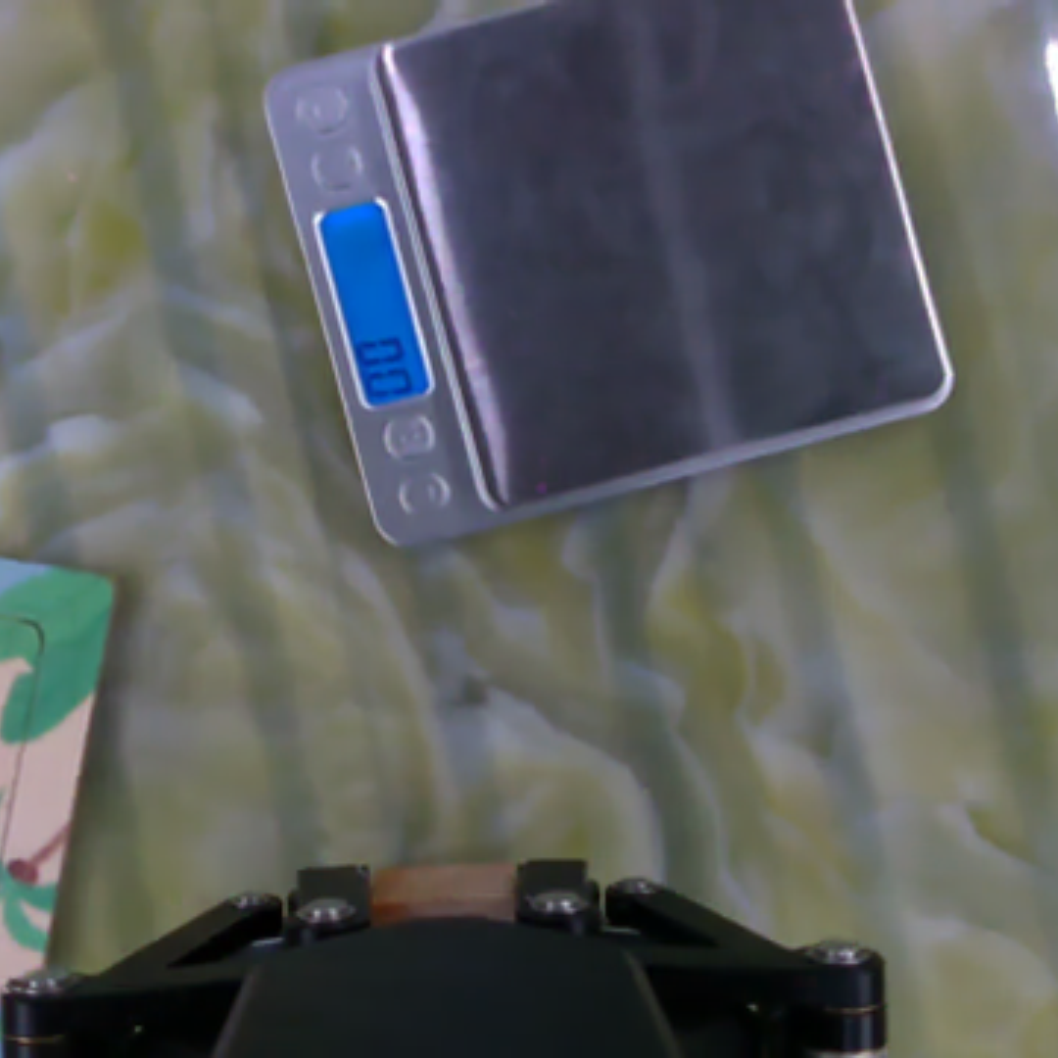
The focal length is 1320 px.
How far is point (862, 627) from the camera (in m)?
0.30
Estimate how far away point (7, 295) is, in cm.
29.9
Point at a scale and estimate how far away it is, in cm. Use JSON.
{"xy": [595, 189], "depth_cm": 28.5}
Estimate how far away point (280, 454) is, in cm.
29.8
